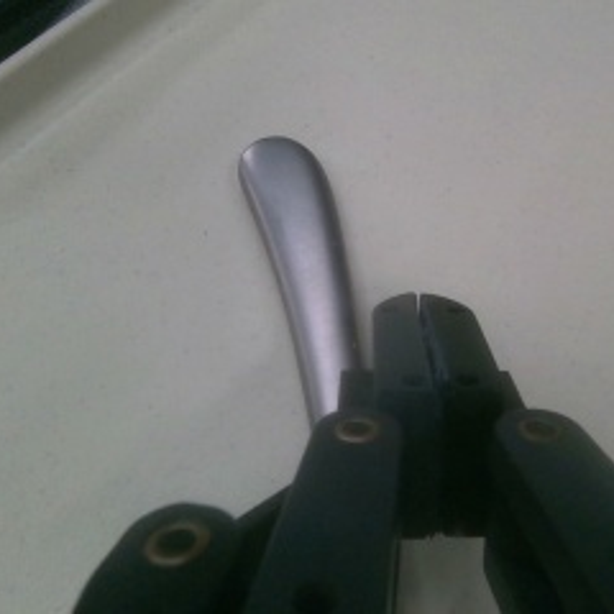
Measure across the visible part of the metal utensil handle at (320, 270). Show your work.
Physical size ≈ 1.5 cm
Edge pixels: (277, 283), (346, 263)
Size in the image = √((346 - 277)² + (283 - 263)²) = 72 px
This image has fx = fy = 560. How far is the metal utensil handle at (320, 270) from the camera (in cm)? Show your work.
Distance = focal length × physical size / size in the image = 560 × 1.5 / 72 = 11.7 cm
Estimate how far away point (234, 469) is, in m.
0.105
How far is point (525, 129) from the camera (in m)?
0.140
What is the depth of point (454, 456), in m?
0.075
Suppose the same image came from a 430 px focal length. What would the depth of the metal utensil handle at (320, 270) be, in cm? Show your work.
Distance = focal length × physical size / size in the image = 430 × 1.5 / 72 = 9.0 cm
